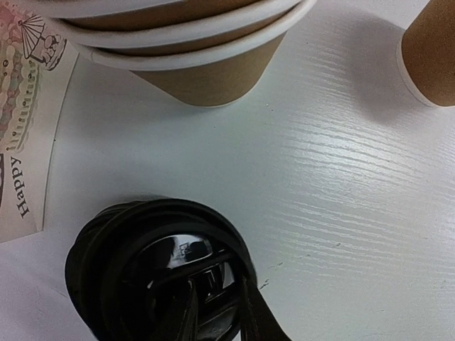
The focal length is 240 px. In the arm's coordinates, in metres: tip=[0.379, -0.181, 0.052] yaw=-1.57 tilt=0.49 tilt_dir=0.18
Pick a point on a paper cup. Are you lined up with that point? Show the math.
Paper cup: pixel (417, 47)
Where the gripper would land: (221, 286)
Gap right in the picture ≈ 0.123 m
Gap up in the picture ≈ 0.129 m
Picture right, in the arm's axes = (cos(yaw), sin(yaw)) = (cos(-1.57), sin(-1.57)) = (0.001, -1.000)
Picture up, in the arm's axes = (-sin(yaw), cos(yaw)) = (1.000, 0.001)
Move = gap right × picture right + gap up × picture up = 0.123 × (0.001, -1.000) + 0.129 × (1.000, 0.001) = (0.129, -0.123) m
Target = tip + move = (0.379, -0.181) + (0.129, -0.123) = (0.508, -0.304) m
Distance to move = √(0.129² + (-0.123)²) = 0.178 m
Lined up (within 0.02 m)? 0.178 ≥ 0.02, so no
